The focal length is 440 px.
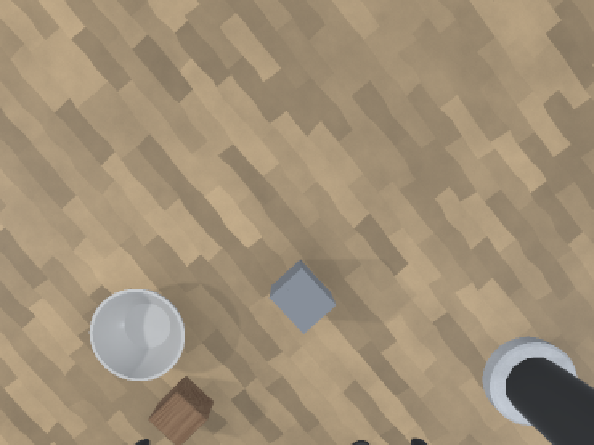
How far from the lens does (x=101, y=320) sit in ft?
1.426

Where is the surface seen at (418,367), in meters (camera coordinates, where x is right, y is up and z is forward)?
(0.129, -0.155, 0.469)

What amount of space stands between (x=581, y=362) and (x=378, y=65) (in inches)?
14.85

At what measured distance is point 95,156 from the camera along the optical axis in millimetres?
448

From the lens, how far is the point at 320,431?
47.2cm

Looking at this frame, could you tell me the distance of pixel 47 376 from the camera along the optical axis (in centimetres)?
46.2

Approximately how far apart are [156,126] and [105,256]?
0.471ft

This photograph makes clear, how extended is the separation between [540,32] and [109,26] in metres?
0.419

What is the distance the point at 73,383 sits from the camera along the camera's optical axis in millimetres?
463

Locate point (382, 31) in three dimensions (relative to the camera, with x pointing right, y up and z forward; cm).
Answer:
(8.3, 18.5, 44.5)

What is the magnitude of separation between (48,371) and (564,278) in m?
0.552

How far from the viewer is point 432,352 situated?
469mm

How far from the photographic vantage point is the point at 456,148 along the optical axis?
1.491 ft

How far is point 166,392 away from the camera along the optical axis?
46.6 centimetres

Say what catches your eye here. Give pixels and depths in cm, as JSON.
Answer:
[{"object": "block", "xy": [302, 296], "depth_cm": 40.9}, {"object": "bowl", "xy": [137, 334], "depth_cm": 45.7}, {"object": "cube", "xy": [182, 412], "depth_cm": 42.5}]
